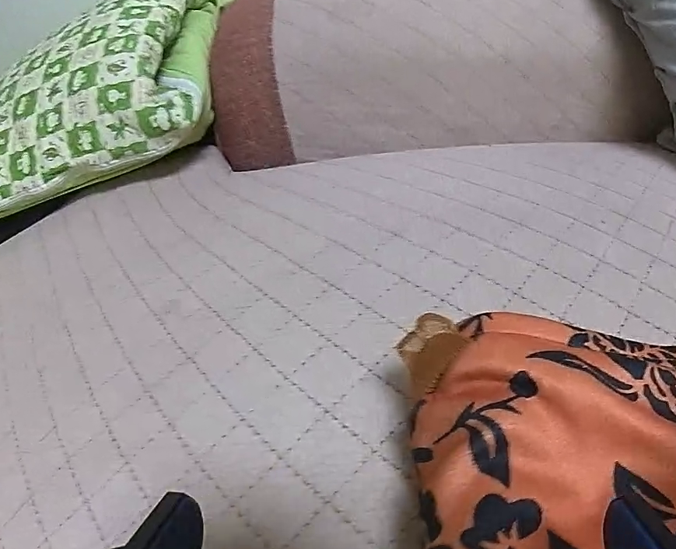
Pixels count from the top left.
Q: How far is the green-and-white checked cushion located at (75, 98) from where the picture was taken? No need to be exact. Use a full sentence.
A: The distance between the camera and the green-and-white checked cushion located at (75, 98) comes out to 48 centimeters.
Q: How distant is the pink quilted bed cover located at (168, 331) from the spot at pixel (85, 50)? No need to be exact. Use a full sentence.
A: Between the spot at pixel (85, 50) and the pink quilted bed cover located at (168, 331), the distance is 42 centimeters.
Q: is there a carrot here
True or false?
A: False
